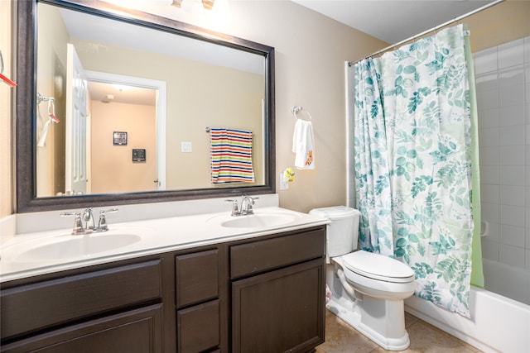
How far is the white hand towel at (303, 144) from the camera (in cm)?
193.7
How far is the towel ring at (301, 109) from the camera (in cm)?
201.0
